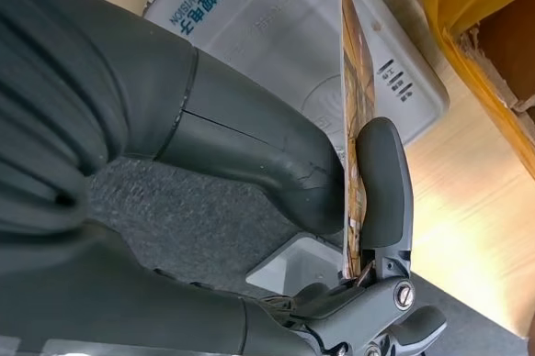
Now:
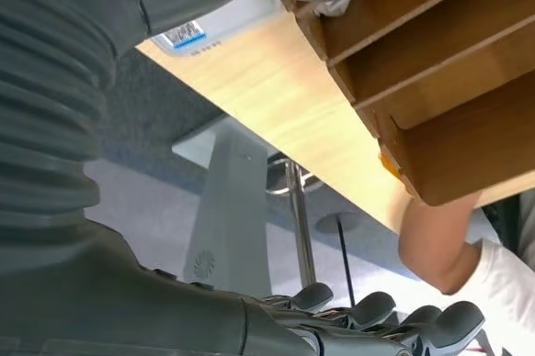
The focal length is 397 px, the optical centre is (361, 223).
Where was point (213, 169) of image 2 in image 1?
[287, 293]
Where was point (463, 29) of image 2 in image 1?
out of view
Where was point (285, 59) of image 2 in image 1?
[424, 170]
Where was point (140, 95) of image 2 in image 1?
[216, 234]
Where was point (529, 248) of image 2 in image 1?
out of view
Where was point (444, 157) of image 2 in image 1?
out of view
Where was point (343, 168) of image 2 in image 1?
[473, 276]
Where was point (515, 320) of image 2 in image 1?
out of view
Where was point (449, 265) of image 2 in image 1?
out of view
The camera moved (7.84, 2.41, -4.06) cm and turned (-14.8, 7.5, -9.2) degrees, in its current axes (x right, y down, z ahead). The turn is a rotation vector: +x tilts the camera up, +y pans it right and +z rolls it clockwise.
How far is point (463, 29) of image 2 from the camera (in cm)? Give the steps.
In image 1: out of view, so can't triangulate
Depth by eye ≈ 19.0 cm
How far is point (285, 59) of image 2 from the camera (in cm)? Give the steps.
In image 1: (424, 170)
Lens distortion: small
With the camera's turn undone = (424, 170) rotated by (14.8, -7.5, 9.2) degrees = (391, 69)
Shift in x = 391 - 285 = 106 px
Pixels from centre = 391 - 361 = 30 px
Depth = (focal length × move right - pixels from centre × move ahead) / shift = (397 × 7.84 - 30 × (-4.06)) / 106 = (3112.48 - (-121.8)) / 106 = 3234.28 / 106 = 30.5 cm
